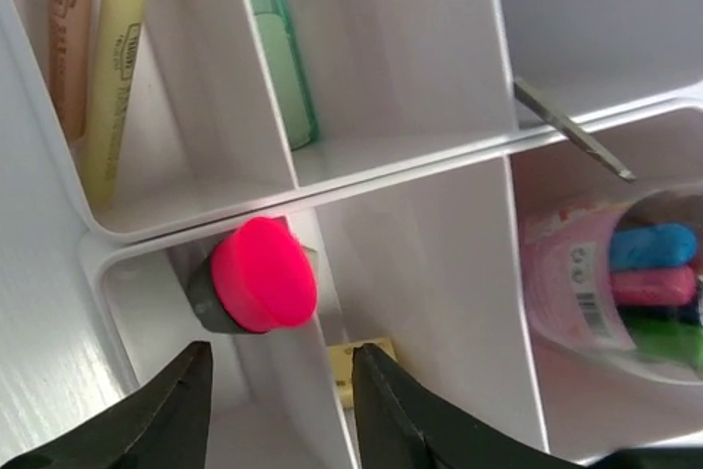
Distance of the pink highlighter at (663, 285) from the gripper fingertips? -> About 89 mm.
